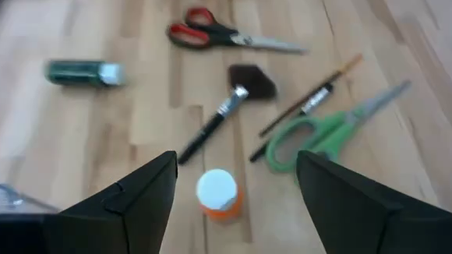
Query: In a horizontally flipped copy of this photo, which side of the fan-headed brush near (x=235, y=97) would the green bottle near (x=84, y=72) be on: left or right?
Result: Right
Query: In a photo editor, should I drag the fan-headed brush near (x=235, y=97) left or right to bring it horizontally closer to the thin brush near (x=311, y=93)?
Result: Right
Query: A list of the two items meant to run from left to right was accidentally written right to left. Which item heads that mistaken list, the thin brush near (x=311, y=93) or the green bottle near (x=84, y=72)?
Result: The thin brush
